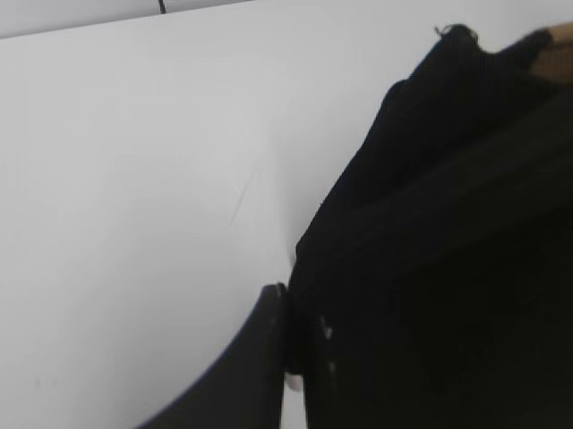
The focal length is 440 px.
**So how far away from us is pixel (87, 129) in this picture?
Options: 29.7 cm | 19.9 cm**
29.7 cm

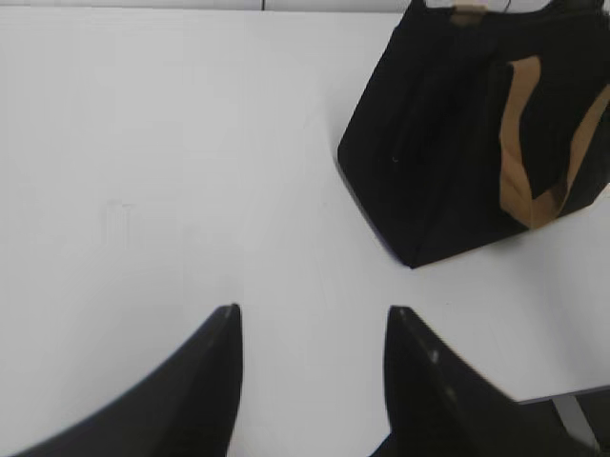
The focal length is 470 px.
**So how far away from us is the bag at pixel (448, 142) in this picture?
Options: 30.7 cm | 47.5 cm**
30.7 cm

